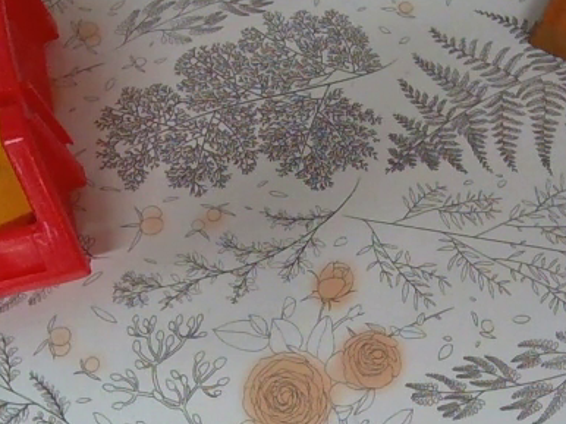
Q1. So how far away from us is the spot at 238,386 in this picture? Use mm. Roughly is fine.
A1. About 254 mm

Q2. Depth reading at the spot at 442,339? Use mm. Roughly is fine.
A2. About 259 mm

Q3. In three-dimensional space, how far apart are the spot at 91,82 and the spot at 383,156? Use mm. Roughly is fine.
A3. About 159 mm

Q4. What is the distance between the camera and the spot at 355,235? Use mm. Roughly is fine.
A4. About 277 mm

Q5. The spot at 66,288 is less than 150 mm from camera, true?
A5. No

